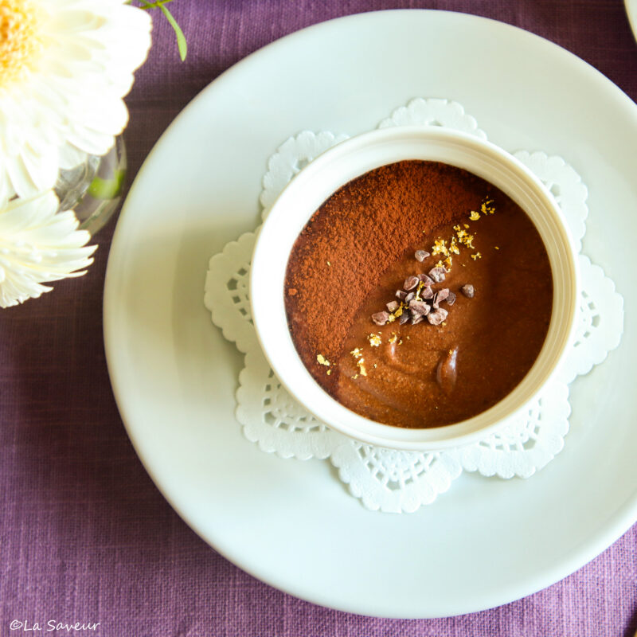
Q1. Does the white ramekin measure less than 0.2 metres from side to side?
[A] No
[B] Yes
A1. [B]

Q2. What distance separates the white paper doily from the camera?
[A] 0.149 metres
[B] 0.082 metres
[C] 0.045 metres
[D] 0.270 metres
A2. [D]

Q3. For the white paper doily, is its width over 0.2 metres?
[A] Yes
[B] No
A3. [B]

